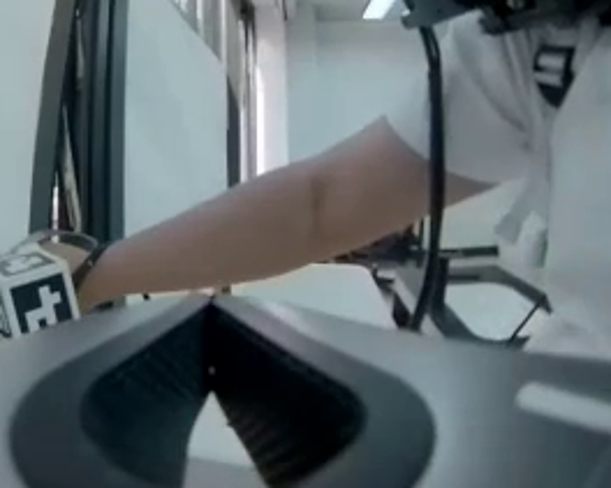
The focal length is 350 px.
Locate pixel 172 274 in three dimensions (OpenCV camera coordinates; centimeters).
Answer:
(-12.3, 3.3, 32.5)

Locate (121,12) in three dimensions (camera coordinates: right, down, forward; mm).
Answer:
(-303, -392, 449)

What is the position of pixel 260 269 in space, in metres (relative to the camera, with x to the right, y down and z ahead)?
(-0.042, 0.025, 0.342)

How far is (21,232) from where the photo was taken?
1.397 ft

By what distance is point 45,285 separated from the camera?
0.782ft

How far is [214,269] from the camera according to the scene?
13.00 inches

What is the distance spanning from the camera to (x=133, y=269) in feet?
1.045

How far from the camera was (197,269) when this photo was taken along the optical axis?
12.89 inches

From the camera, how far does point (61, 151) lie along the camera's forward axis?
1.464 feet

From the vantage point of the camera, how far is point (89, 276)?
311mm

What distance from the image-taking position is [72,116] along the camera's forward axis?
0.445m

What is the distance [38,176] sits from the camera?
430 mm

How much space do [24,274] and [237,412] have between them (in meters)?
0.223
